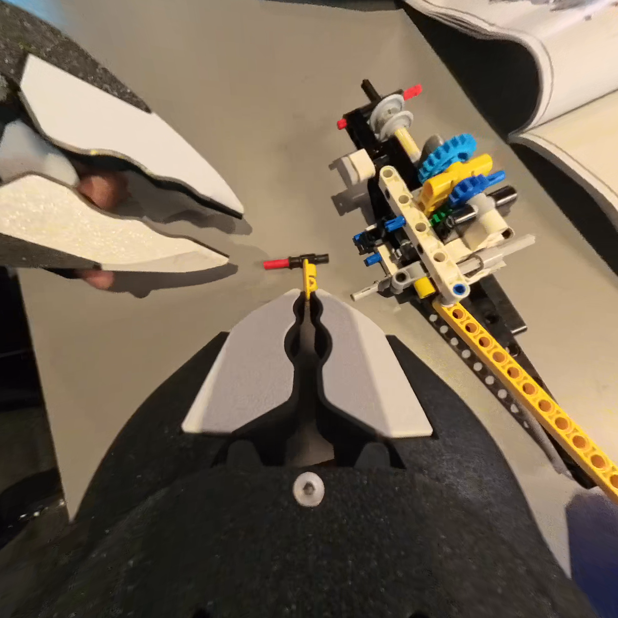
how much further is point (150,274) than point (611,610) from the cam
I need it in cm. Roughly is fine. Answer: by 7 cm
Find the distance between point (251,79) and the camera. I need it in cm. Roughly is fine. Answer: Close to 20 cm.
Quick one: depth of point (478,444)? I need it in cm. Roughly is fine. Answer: About 6 cm from the camera.
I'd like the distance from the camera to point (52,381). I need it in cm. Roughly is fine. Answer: Its depth is about 17 cm.
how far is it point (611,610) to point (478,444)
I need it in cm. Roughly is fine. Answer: Approximately 13 cm.
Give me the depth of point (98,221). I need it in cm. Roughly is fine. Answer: Point (98,221) sits about 11 cm away.
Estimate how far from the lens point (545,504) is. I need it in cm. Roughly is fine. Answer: I'd estimate 12 cm.
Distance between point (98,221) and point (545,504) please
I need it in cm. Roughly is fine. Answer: I'd say 24 cm.
